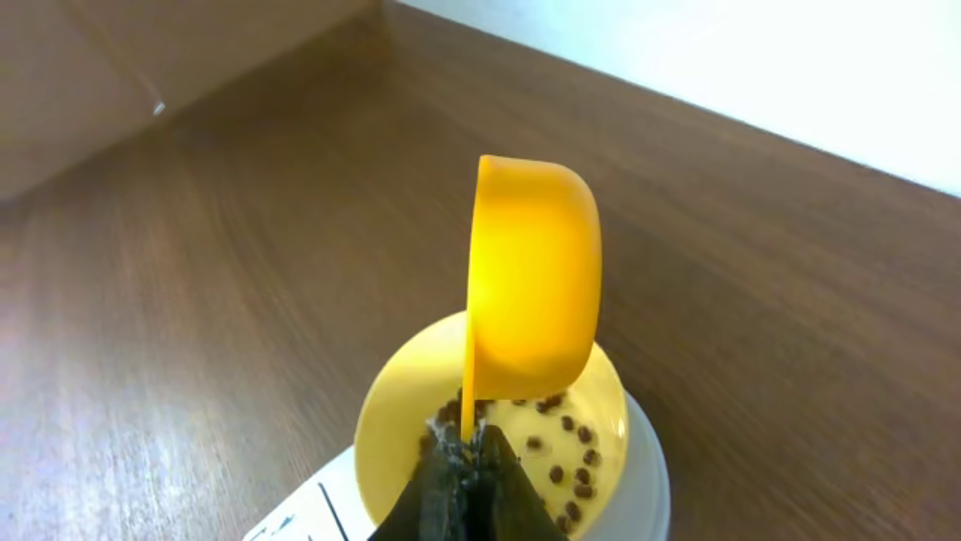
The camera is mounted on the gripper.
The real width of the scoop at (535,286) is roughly 2.8 centimetres.
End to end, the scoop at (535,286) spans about 5.2 centimetres.
